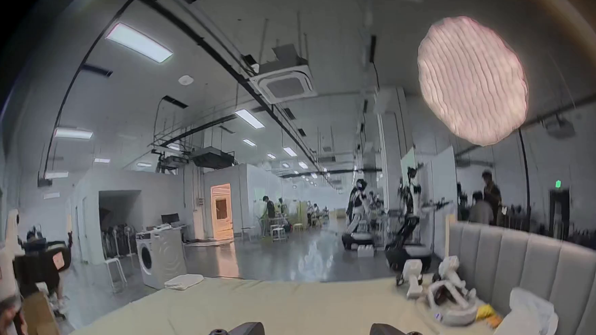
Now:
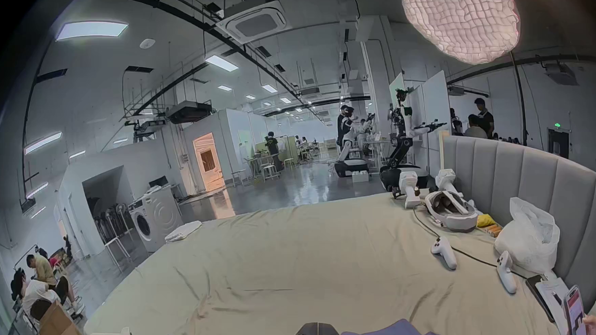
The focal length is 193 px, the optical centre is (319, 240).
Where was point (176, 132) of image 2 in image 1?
[197, 174]
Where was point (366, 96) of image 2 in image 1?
[378, 169]
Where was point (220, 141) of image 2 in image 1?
[236, 193]
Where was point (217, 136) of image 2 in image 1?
[235, 188]
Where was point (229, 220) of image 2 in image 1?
[231, 282]
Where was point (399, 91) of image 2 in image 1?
[410, 169]
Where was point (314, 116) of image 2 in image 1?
[328, 183]
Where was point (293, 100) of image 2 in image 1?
[310, 166]
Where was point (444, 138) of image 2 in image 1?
[450, 225]
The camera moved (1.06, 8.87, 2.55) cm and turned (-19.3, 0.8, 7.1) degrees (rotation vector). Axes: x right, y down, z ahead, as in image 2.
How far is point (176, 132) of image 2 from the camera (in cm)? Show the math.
Same point in image 1: (197, 174)
Lens distortion: too large to triangulate
Estimated depth ≈ 529.7 cm
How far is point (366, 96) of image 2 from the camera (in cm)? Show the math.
Same point in image 1: (378, 169)
Lens distortion: too large to triangulate
Estimated depth ≈ 570.5 cm
